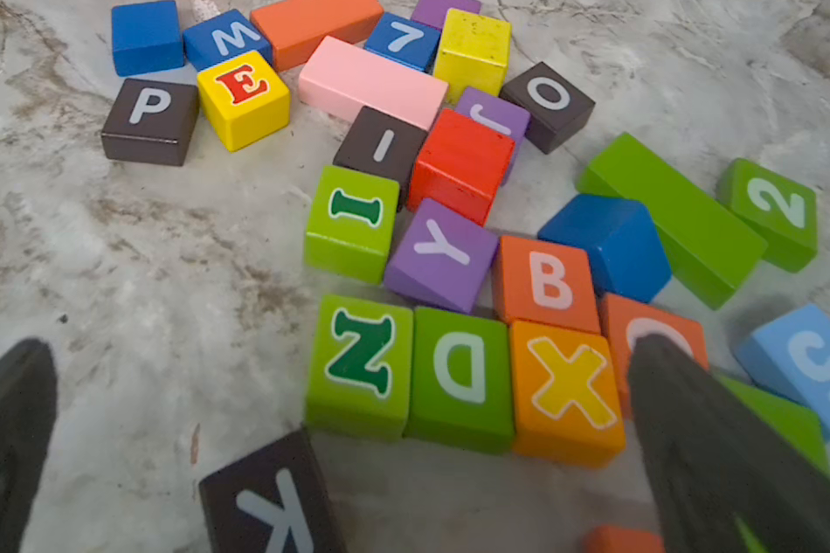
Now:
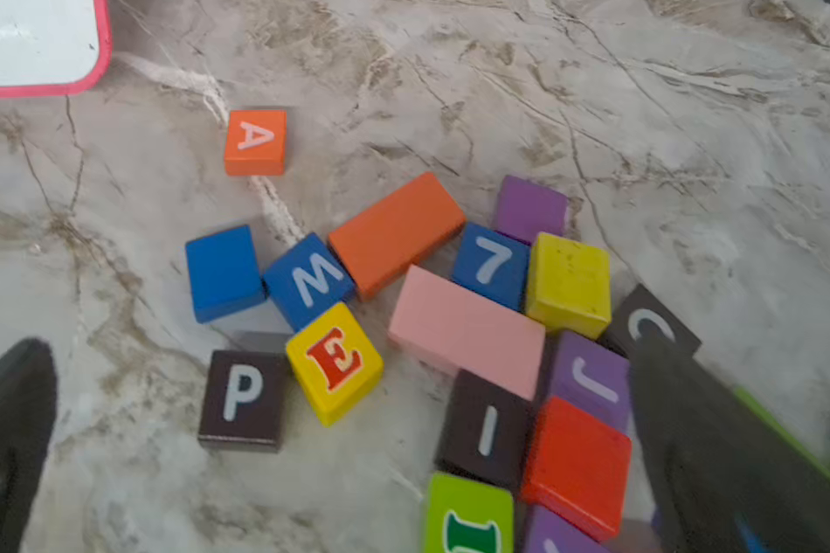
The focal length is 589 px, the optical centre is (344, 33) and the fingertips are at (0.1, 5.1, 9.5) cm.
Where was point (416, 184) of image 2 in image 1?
out of view
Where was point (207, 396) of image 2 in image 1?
[114, 107]
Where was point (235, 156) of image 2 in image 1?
out of view
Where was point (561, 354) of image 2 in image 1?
[461, 102]
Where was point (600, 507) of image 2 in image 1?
[478, 177]
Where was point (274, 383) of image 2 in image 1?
[184, 114]
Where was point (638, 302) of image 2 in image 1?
[538, 73]
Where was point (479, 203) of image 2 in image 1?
[399, 11]
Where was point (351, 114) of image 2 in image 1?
out of view
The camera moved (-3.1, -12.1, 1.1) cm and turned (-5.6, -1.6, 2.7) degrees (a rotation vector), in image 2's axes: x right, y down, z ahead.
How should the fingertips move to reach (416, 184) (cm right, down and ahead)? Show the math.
Match in image 1: out of view, so can't triangulate
Depth ≈ 28.5 cm
Right of the camera ≈ 3.5 cm
Down from the camera ≈ 6.8 cm
From the fingertips = (right, down, depth) − fingertips = (3.5, 6.8, 28.5) − (0.1, 5.1, 9.5) = (3.4, 1.7, 19.0) cm
Would closing now pinch that exact spot? no
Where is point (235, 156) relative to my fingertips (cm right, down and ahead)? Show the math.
Match in image 1: out of view, so can't triangulate
Depth ≈ 29.3 cm
Right of the camera ≈ -5.4 cm
Down from the camera ≈ 5.7 cm
From the fingertips = (right, down, depth) − fingertips = (-5.4, 5.7, 29.3) − (0.1, 5.1, 9.5) = (-5.5, 0.6, 19.8) cm
Would closing now pinch that exact spot? no
